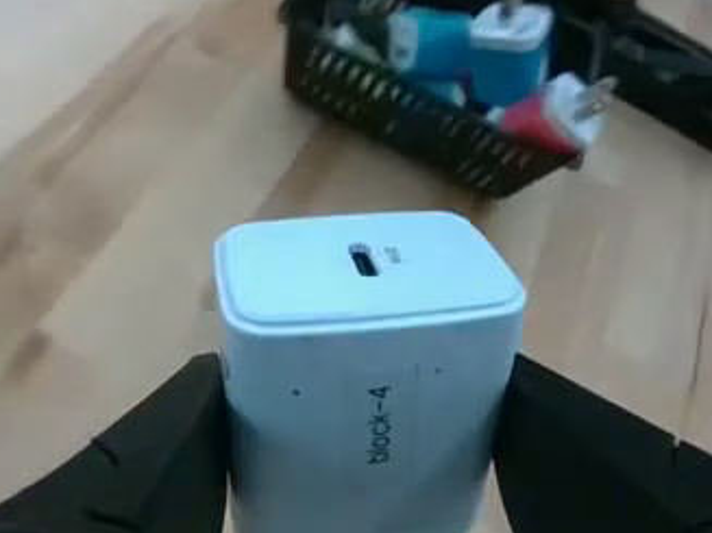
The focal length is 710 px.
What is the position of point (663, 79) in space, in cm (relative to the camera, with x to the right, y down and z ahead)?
(18.6, -11.4, 44.0)

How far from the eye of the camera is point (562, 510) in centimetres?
8.3

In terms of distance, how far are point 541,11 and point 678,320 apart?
170 mm

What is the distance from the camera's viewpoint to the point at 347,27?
334 millimetres

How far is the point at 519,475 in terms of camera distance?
95mm

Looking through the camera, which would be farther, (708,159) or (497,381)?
(708,159)

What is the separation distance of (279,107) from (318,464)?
0.941 ft

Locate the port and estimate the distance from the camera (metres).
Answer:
(366,262), 0.093 metres

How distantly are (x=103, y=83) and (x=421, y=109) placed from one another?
150 mm

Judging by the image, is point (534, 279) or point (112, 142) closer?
point (112, 142)

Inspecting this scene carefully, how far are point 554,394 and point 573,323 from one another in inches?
10.56

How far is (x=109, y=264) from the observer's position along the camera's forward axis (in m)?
0.279

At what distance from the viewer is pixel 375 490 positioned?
0.304 feet

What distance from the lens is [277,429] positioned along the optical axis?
0.084 meters

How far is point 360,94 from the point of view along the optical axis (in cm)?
33.6

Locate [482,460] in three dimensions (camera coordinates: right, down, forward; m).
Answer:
(0.017, 0.026, 0.097)

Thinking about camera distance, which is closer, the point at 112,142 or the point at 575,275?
the point at 112,142

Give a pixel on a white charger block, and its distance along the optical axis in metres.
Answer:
(366, 381), 0.083 metres

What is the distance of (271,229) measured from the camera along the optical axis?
0.097 m
